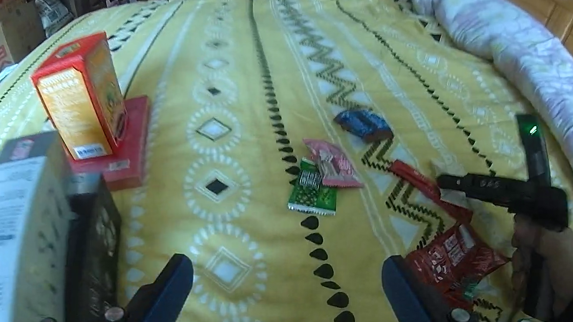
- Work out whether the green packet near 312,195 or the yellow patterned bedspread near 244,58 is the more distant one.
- The yellow patterned bedspread.
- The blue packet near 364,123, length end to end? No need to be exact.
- Around 78 mm.
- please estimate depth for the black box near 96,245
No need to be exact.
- Around 178 mm.
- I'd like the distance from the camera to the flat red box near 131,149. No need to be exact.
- Around 295 mm.
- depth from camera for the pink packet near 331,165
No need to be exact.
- Around 304 mm.
